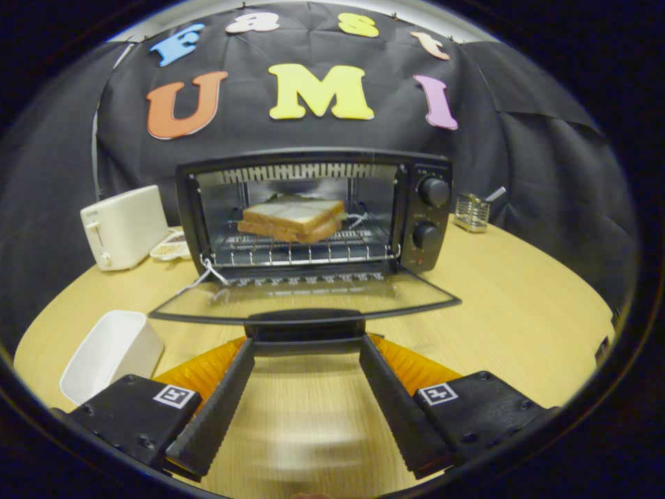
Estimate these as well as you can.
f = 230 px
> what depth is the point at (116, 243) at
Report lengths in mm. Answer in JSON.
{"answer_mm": 277}
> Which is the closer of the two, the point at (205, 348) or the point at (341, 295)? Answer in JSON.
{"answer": "point at (205, 348)"}
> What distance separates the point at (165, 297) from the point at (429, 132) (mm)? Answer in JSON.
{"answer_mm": 907}
